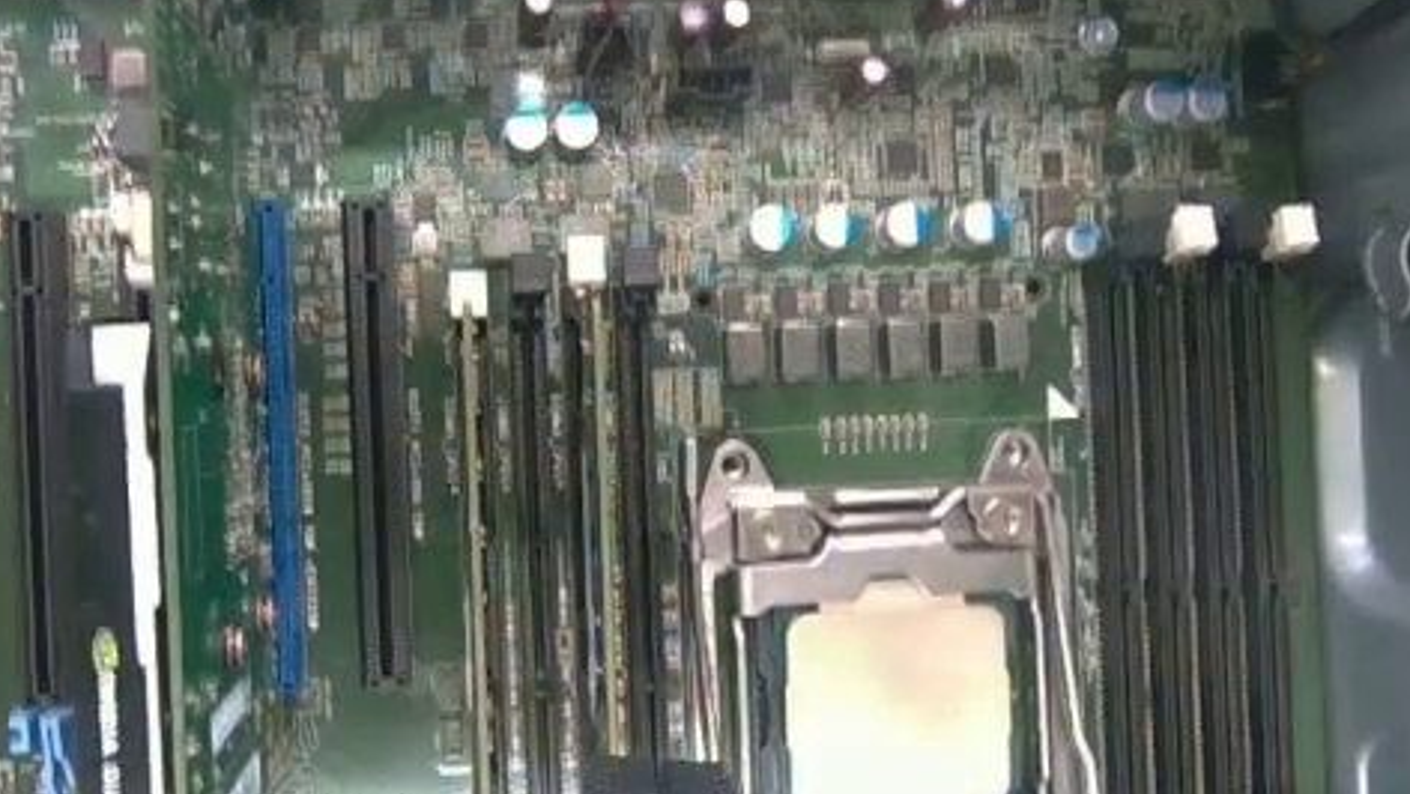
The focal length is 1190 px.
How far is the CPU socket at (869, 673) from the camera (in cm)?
23.3
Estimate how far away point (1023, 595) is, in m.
0.227
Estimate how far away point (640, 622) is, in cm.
22.6
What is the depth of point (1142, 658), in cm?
23.2
